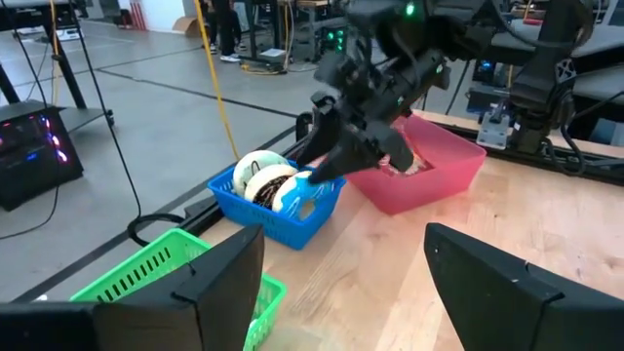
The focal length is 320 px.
[INFO] tool tip to the blue basket at <291, 232> (centimeters): 26
